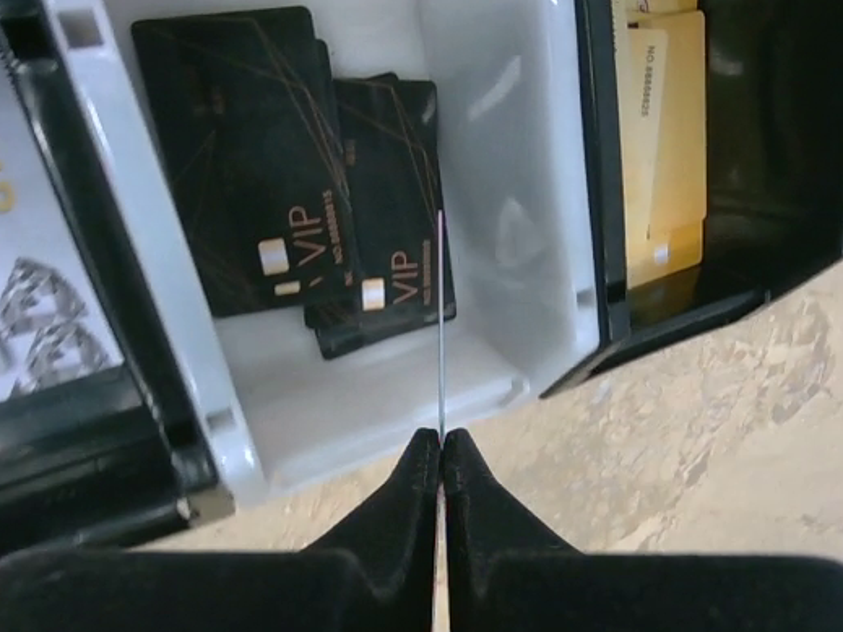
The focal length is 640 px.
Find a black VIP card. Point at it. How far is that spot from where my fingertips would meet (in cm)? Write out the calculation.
Where the fingertips would meet: pixel (442, 443), depth ≈ 15.0 cm
Black VIP card: pixel (236, 82), depth ≈ 19.7 cm
Ahead = object depth − fingertip depth = 19.7 − 15.0 = 4.7 cm
Right of the fingertips ≈ -6.5 cm
Down from the fingertips ≈ -10.7 cm
Total distance = √(ahead² + right² + down²) = √(4.7² + (-6.5)² + (-10.7)²) = 13.4 cm
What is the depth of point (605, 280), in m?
0.194
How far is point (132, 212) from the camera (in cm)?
13.6
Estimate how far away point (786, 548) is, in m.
0.437
